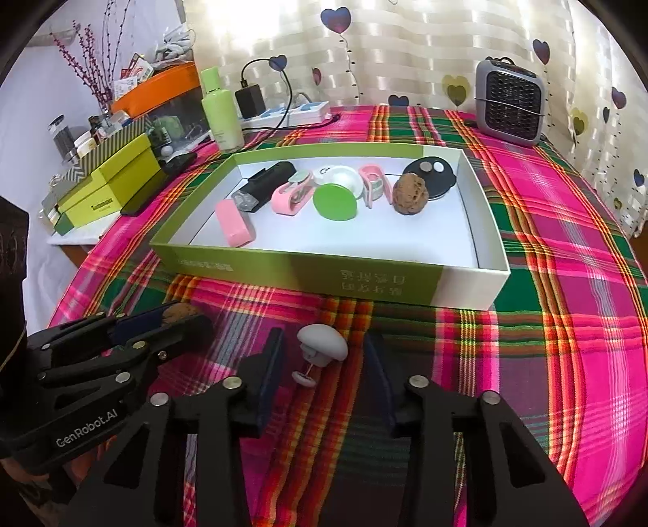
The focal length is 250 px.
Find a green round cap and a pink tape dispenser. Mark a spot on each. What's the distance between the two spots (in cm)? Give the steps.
Green round cap: at (334, 202), depth ≈ 17.7 cm
Pink tape dispenser: at (291, 196), depth ≈ 19.2 cm
Gap in the image plane ≈ 3.5 cm
Depth gap = 19.2 - 17.7 = 1.5 cm
Straight-line distance = √(gap in the image plane² + depth gap²) = √(3.5² + 1.5²) = 3.8 cm
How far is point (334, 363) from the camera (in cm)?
12.2
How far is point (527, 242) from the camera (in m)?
0.144
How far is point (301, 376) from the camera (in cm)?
11.0
